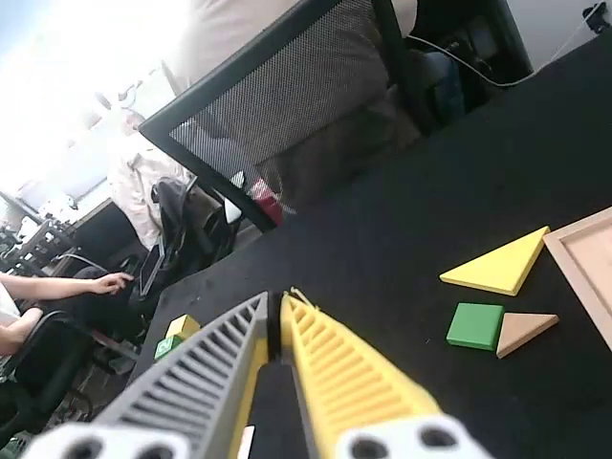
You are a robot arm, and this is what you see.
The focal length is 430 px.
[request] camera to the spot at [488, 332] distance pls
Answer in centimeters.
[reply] about 33.7 cm
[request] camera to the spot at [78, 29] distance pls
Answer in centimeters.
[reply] about 190.5 cm
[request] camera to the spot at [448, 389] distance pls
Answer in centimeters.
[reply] about 33.2 cm
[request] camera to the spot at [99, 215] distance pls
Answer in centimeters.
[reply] about 205.5 cm
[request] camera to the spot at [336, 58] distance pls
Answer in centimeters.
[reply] about 66.9 cm
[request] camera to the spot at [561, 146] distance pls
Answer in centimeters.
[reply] about 43.8 cm
